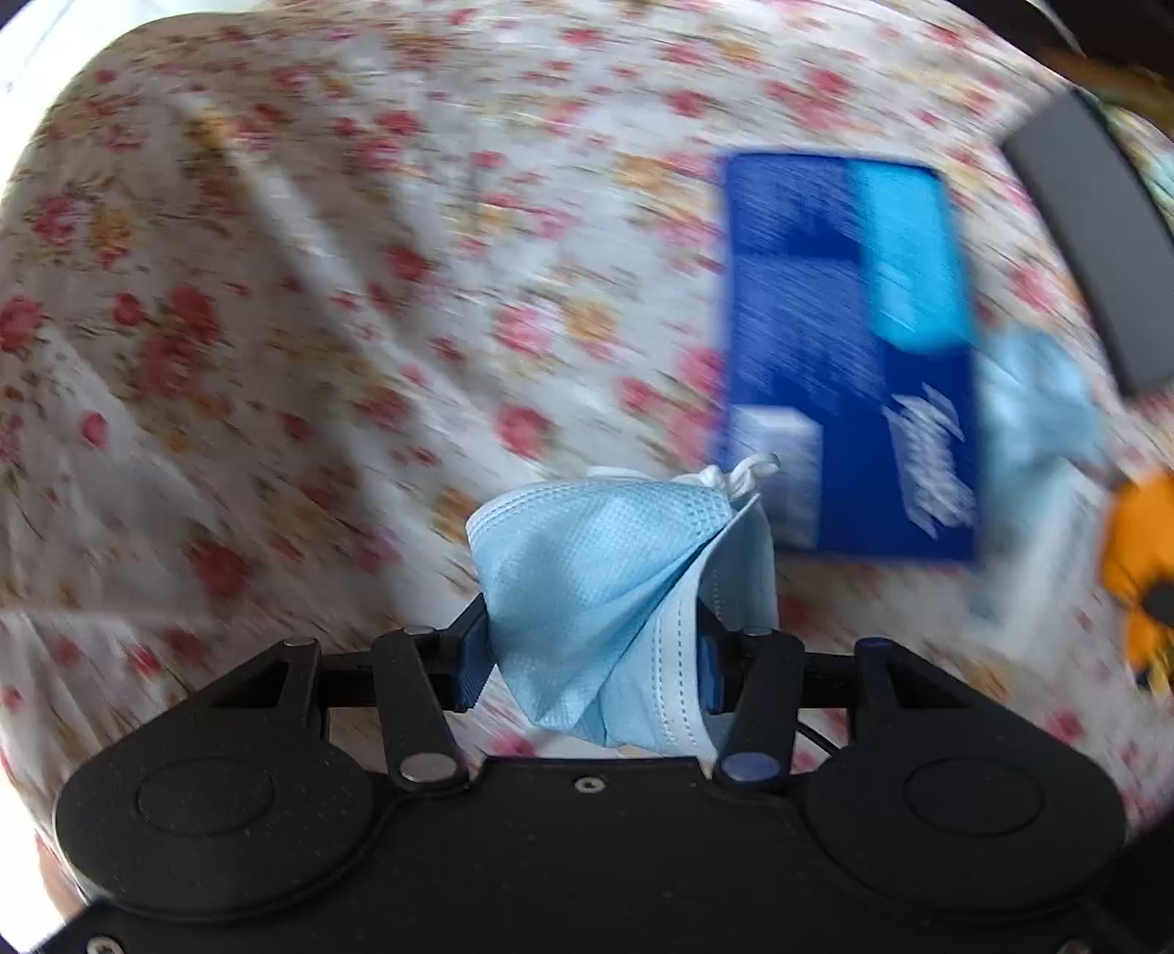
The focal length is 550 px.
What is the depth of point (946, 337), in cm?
14.4
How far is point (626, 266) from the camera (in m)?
0.235
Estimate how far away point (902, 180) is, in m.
0.154
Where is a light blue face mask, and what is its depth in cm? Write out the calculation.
Location: (593, 571)
Opposite edges: (490, 629), (775, 603)
Apparent size = √((775 - 490)² + (629 - 603)²) = 286 px
Actual size ≈ 6.5 cm
Depth = focal length · actual size / apparent size = 550 · 6.5 / 286 = 12.5 cm
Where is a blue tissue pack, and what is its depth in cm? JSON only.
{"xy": [850, 365], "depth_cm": 15.1}
